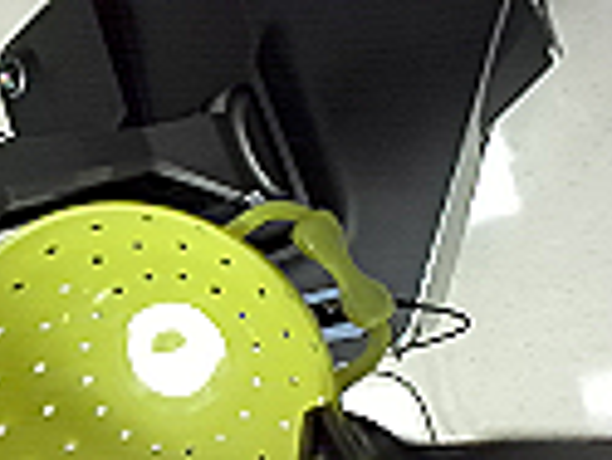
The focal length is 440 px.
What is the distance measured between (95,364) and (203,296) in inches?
1.89

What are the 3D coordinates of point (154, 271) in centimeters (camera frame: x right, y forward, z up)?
(-5.4, 15.3, -1.5)

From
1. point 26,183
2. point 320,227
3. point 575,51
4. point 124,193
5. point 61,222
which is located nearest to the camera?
point 61,222

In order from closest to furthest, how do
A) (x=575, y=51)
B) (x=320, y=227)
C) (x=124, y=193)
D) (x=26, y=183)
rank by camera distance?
(x=320, y=227), (x=26, y=183), (x=124, y=193), (x=575, y=51)

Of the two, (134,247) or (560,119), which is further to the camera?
(560,119)

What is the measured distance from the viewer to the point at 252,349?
15.5 cm

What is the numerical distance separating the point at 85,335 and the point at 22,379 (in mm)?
24

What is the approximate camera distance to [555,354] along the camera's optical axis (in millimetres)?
721

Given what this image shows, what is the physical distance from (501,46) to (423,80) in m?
0.06

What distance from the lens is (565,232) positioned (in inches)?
26.59

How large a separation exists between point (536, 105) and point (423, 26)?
33.7 cm

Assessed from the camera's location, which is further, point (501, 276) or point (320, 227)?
point (501, 276)

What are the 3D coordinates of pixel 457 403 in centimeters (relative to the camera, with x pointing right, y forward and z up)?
(26.0, 78.9, -30.1)

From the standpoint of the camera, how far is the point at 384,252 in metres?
0.41

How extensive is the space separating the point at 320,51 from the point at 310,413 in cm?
37.2

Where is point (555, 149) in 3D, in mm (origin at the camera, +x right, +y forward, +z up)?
(347, 651, 113)

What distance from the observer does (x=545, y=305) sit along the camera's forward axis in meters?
0.71

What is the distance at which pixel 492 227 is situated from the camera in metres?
0.70

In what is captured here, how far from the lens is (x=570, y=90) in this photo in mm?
628

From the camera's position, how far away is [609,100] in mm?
618

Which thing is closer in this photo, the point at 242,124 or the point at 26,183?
the point at 26,183

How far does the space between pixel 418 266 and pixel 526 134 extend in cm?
36.9

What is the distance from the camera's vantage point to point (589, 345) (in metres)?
0.70
